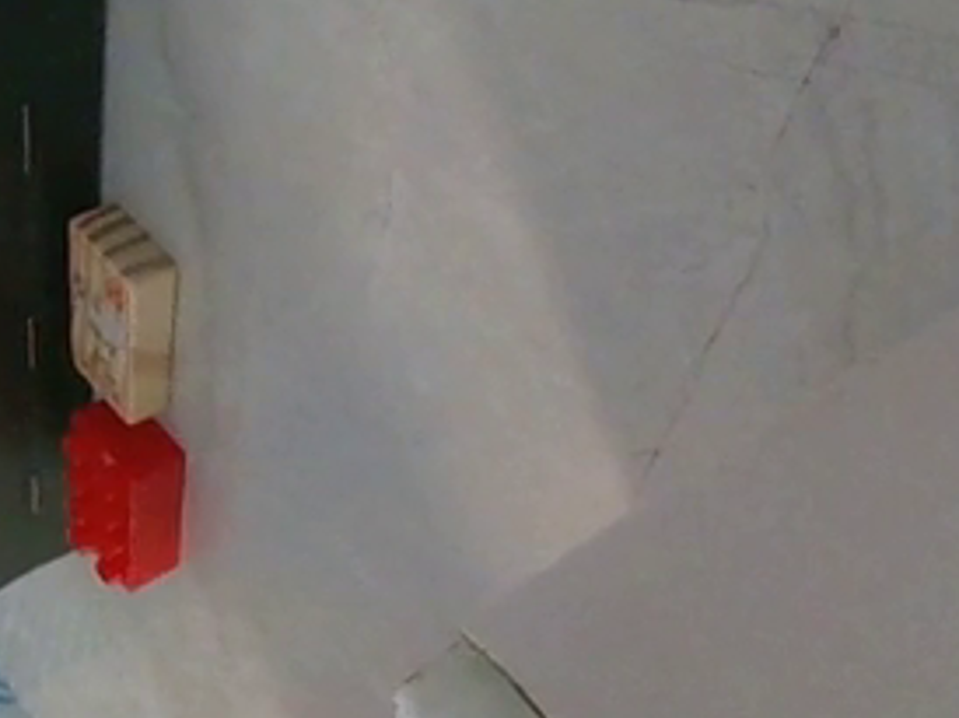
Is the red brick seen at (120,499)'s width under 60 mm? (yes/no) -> yes
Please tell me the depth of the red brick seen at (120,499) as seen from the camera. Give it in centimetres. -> Maybe 41.9 cm.
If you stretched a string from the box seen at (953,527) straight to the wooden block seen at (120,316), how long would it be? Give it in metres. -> I get 0.316 m.
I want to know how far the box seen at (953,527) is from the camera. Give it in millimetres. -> Around 111 mm.
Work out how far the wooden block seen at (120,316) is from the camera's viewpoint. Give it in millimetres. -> Around 373 mm.
